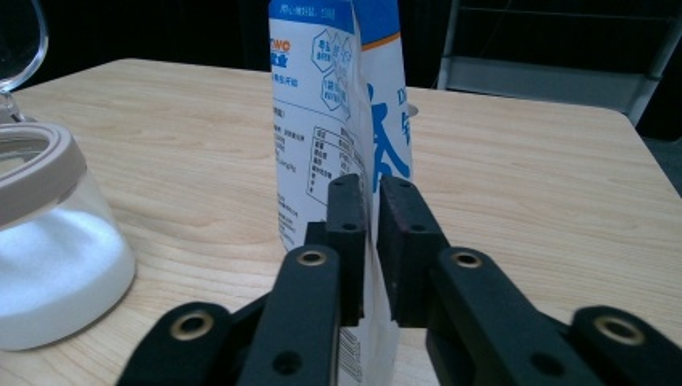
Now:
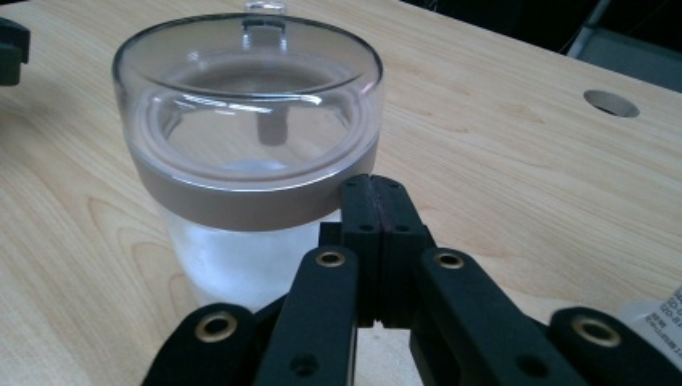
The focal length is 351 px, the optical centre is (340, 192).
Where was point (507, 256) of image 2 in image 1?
[275, 239]
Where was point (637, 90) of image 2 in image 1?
[421, 96]
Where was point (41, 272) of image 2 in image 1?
out of view
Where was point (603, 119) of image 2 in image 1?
hidden
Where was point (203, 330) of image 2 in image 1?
on the gripper
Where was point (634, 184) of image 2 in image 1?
hidden
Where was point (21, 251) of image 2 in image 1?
out of view
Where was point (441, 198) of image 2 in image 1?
[231, 211]
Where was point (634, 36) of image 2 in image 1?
[482, 57]
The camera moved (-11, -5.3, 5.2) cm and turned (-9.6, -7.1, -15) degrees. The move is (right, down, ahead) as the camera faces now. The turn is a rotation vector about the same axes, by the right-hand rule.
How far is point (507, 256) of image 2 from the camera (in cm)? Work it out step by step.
In image 1: (275, 239)
Lens distortion: small
With the camera's turn undone = (275, 239) rotated by (9.6, 7.1, 15) degrees = (317, 168)
Disparity in x = 317 - 507 = -190 px
Pixels from centre = 317 - 340 = -23 px
Depth = (focal length · move right - pixels from centre · move ahead) / disparity = (351 · (-11) - (-23) · 5.2) / (-190) = (-3861 - (-119.6)) / (-190) = -3741.4 / (-190) = 19.7 cm
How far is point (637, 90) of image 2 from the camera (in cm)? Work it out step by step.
In image 1: (421, 96)
Lens distortion: small
With the camera's turn undone = (421, 96) rotated by (9.6, 7.1, 15) degrees = (507, 58)
Disparity in x = 507 - 637 = -130 px
Pixels from centre = 507 - 340 = 167 px
Depth = (focal length · move right - pixels from centre · move ahead) / disparity = (351 · (-11) - 167 · 5.2) / (-130) = (-3861 - 868.4) / (-130) = -4729.4 / (-130) = 36.4 cm
